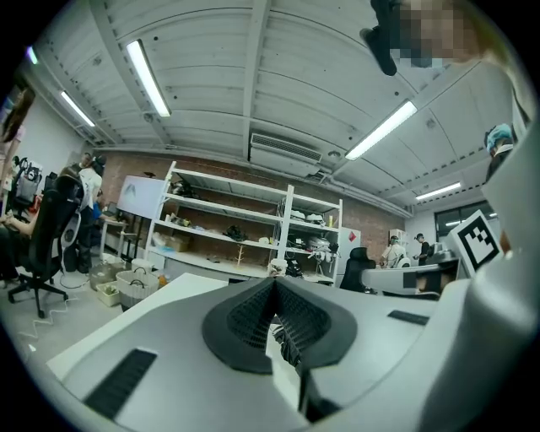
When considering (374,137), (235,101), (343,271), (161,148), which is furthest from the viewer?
(161,148)

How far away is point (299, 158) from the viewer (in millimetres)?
2210

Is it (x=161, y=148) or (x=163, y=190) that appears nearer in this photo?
(x=163, y=190)

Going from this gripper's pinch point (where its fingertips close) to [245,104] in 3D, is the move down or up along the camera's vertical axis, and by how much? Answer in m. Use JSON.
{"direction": "up", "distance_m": 1.511}

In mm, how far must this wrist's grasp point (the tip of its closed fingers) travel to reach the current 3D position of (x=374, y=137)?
2003

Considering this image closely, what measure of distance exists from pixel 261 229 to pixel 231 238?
2.640 feet

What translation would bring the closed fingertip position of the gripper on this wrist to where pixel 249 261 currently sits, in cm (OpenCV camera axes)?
(-41.5, 80.2, 213.5)

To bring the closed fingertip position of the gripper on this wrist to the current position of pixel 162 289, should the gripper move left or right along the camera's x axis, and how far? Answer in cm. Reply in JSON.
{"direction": "left", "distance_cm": 47.0}

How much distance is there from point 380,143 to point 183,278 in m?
3.010

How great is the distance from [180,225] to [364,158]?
11.094ft

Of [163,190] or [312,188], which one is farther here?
[312,188]

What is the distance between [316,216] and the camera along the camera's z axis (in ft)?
6.857

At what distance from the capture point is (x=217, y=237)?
5.462ft

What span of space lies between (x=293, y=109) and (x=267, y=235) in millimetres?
2143

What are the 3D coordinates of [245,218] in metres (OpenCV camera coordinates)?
(-0.470, 0.062, 2.318)

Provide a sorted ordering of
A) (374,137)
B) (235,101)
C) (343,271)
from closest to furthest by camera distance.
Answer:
(374,137)
(235,101)
(343,271)

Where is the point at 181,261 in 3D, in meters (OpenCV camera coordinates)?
(-1.574, 0.832, 1.896)

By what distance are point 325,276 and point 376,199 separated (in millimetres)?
2475

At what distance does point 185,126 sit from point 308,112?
2289mm

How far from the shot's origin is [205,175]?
1.768 metres

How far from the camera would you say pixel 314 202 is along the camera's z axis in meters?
2.098

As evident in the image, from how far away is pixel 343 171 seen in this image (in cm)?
264.3

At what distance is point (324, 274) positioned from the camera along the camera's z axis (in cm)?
209.5

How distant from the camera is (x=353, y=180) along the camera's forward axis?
9.438 ft

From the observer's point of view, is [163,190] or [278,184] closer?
[163,190]

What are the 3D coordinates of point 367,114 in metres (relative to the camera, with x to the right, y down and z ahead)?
(1.317, -1.382, 1.225)

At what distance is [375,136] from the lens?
1.199 meters
